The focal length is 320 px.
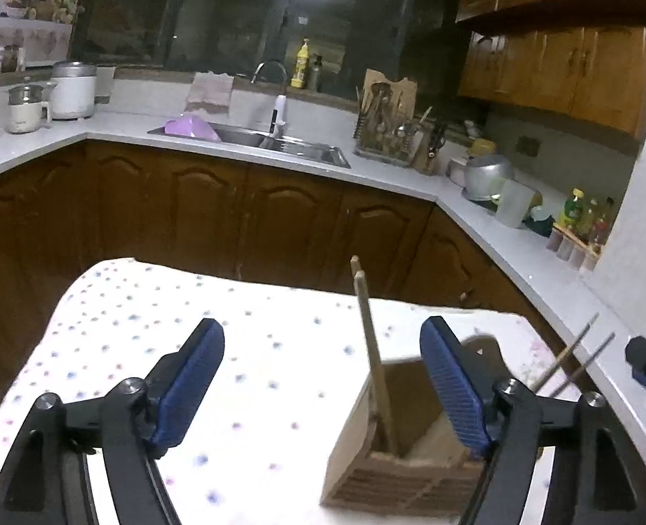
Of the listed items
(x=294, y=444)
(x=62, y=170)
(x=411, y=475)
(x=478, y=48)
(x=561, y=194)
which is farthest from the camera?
(x=478, y=48)

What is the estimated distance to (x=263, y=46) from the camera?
144.8 cm

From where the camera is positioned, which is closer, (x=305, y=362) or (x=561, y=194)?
(x=305, y=362)

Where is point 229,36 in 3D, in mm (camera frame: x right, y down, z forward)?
(-513, -1221, 1402)

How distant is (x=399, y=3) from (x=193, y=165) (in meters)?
1.450

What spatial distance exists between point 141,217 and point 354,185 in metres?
0.847

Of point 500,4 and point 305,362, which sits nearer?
point 305,362

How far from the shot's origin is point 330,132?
1.541 meters

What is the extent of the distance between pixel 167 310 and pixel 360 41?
1.704 metres

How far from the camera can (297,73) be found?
1.392 metres

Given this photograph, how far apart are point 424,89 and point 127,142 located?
153.5 cm

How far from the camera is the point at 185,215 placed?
3.812 feet

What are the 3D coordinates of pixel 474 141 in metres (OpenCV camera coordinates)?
(0.789, -0.611, 1.465)

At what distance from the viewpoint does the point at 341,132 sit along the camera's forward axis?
1.545 metres

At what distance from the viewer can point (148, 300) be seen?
403 millimetres

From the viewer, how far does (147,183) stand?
1.083 m

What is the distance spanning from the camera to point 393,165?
1492 millimetres

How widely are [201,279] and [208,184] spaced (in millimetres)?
749

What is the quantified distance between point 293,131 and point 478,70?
3.372ft

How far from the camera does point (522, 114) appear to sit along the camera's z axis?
1.357m

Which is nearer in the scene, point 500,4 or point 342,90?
point 500,4

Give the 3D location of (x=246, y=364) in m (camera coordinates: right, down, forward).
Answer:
(-0.089, 0.121, 0.364)

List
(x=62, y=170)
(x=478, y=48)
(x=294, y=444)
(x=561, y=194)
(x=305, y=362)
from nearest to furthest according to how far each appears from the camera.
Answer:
(x=294, y=444), (x=305, y=362), (x=62, y=170), (x=561, y=194), (x=478, y=48)
